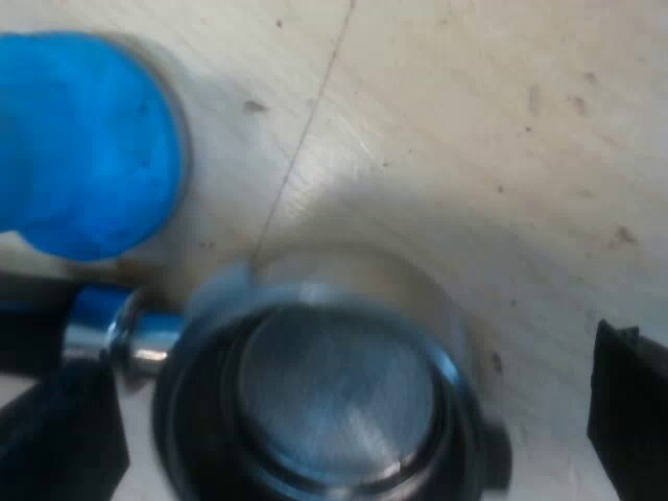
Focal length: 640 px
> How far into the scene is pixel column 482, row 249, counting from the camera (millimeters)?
134 mm
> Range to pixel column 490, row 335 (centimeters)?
13.8 cm
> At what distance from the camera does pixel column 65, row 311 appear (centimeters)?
14.0 cm
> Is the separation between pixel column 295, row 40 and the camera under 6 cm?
no
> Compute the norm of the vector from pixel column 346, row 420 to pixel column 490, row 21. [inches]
3.5 in
